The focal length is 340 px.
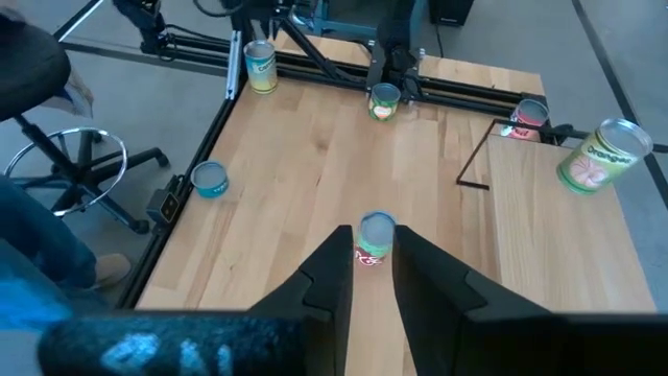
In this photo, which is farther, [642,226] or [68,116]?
[68,116]

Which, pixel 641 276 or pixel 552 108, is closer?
pixel 641 276

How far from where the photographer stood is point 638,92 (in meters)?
2.180

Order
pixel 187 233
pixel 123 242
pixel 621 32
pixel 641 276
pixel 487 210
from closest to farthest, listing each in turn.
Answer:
pixel 641 276 → pixel 187 233 → pixel 487 210 → pixel 123 242 → pixel 621 32

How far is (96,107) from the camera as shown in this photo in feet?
6.068

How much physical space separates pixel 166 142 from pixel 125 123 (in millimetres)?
278

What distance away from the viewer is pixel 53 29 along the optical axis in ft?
7.254

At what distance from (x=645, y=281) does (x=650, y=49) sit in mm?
3049

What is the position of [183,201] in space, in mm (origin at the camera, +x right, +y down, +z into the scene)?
(-279, 28, 629)

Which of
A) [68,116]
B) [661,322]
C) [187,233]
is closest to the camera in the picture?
[661,322]

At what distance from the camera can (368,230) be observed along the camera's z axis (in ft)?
1.766

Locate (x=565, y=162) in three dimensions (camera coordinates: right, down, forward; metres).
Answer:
(0.368, -0.037, 0.526)

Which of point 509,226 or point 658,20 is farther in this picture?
point 658,20

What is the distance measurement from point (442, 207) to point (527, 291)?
25.8cm

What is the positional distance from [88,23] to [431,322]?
3.029 metres

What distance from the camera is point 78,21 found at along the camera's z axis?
7.522ft

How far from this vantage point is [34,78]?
96.6 cm

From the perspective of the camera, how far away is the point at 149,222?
4.857ft

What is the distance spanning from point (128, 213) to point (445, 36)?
227.3cm

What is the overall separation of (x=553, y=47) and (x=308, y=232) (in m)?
2.689

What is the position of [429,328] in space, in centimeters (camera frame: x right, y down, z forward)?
(2.1, 3.1, 7.4)

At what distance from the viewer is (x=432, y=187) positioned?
0.688 meters

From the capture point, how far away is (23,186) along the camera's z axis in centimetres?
141.9
